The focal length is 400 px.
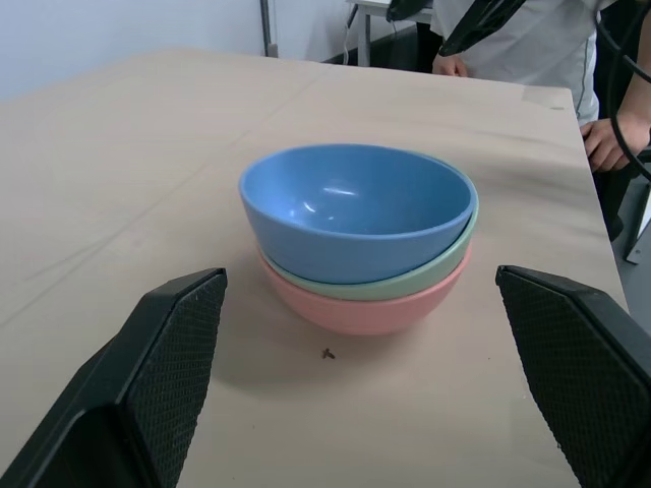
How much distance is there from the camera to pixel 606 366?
63mm

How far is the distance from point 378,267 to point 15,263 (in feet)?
1.03

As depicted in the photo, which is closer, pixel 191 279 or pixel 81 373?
pixel 81 373

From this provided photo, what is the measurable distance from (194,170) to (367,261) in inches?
12.47

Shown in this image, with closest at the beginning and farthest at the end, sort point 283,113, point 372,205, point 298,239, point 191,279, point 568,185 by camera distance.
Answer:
point 191,279 < point 298,239 < point 372,205 < point 568,185 < point 283,113

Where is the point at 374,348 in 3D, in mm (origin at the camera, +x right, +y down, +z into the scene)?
(31, 66, 258)

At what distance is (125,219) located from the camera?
377 millimetres

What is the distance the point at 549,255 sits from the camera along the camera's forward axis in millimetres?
335

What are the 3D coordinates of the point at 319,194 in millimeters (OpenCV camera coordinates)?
(-4, -38, 299)

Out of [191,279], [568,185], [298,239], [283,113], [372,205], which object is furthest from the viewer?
[283,113]

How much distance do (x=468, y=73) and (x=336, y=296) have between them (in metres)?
0.85

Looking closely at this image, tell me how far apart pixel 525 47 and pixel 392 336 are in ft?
2.77

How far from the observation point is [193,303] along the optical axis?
0.260 ft

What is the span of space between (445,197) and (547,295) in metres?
0.19

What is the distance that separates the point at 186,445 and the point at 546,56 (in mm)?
1013

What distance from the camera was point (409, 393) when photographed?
0.765 ft

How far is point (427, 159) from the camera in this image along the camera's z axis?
0.916 feet

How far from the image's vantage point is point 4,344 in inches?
10.48

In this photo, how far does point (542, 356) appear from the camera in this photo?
8.2cm

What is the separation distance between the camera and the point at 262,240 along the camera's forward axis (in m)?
0.23

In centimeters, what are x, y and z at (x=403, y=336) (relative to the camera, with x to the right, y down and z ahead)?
(5.1, 6.0, 26.5)

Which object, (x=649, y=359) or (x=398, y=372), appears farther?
(x=398, y=372)
